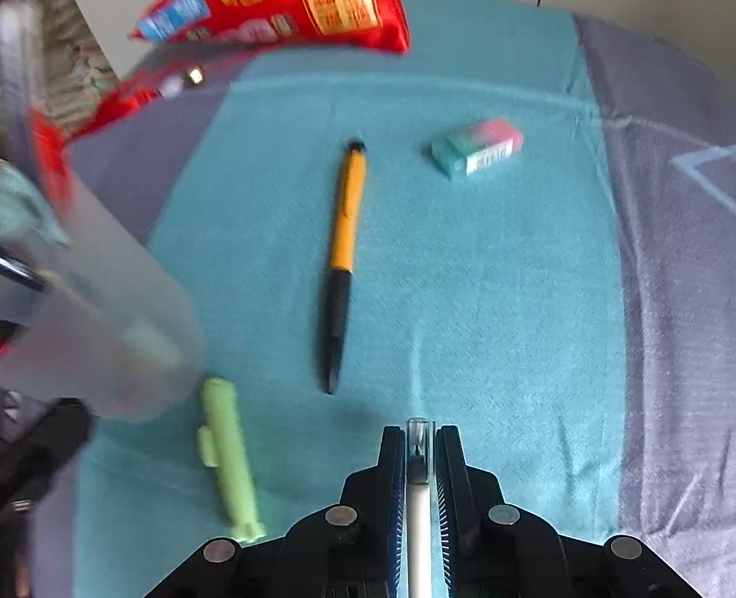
Please tell me the depth of pixel (x=350, y=34) as seen from the camera.
24.1 centimetres
Is it the case that pixel (x=355, y=448) is closer to the camera than the white pen at (x=420, y=547)?
No
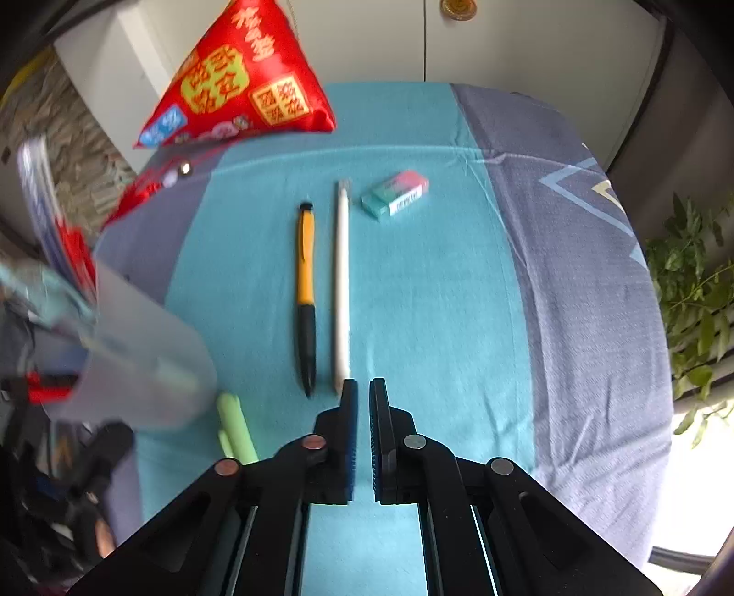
Please tell me the depth of the table cloth at (x=436, y=298) as seen from the camera.
16.0 centimetres
Is it the case that the green marker at (x=236, y=426) is closer to the camera than pixel (x=173, y=249)?
Yes
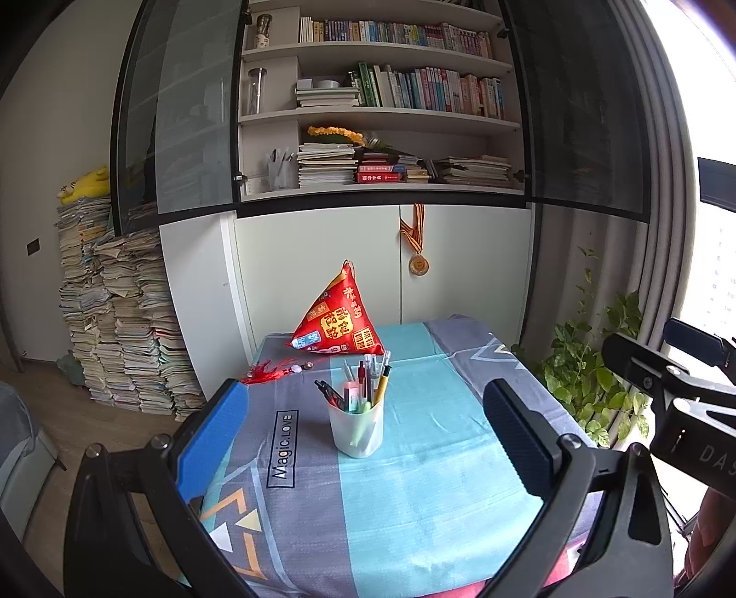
Please tell me the depth of the green plant at (x=589, y=377) as seen from the camera.
61.9 centimetres
Is it the case that the white cabinet at (x=322, y=258) is closer to the camera than the translucent white pen cup at (x=357, y=430)?
No
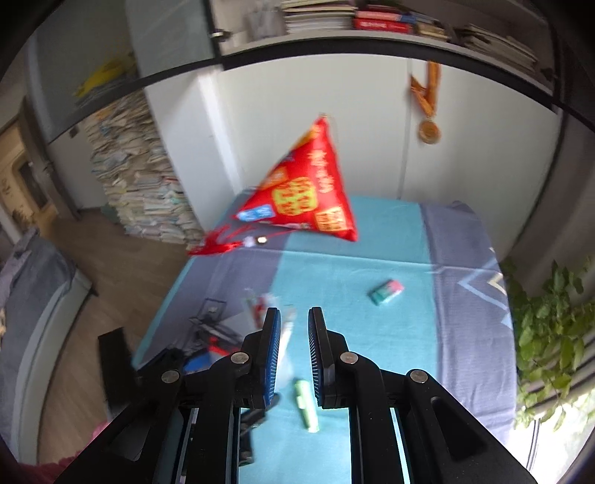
Please tell me the depth of pixel (x=303, y=382) as seen from the camera.
24.2 centimetres
Is it the case that the small eraser at (x=386, y=291) is closer to the camera than pixel (x=117, y=315)?
Yes
